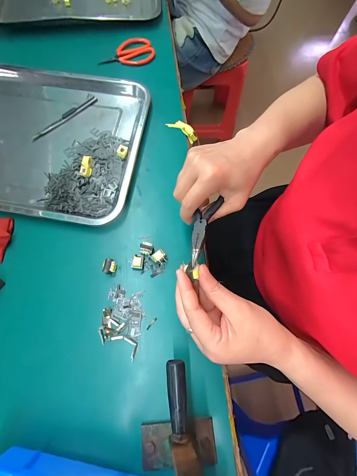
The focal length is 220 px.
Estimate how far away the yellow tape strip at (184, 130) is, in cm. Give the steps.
Edges: (166, 123), (193, 143)
True size ≈ 6.0 cm
Apparent size = √((193 - 166)² + (143 - 123)²) = 34 px
Depth = focal length × true size / apparent size = 220 × 6.0 / 34 = 38.8 cm
